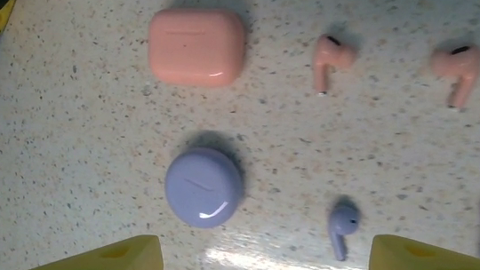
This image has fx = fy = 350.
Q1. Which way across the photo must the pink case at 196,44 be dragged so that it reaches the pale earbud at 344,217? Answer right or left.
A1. right

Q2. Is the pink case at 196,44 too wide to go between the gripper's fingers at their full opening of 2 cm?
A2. yes

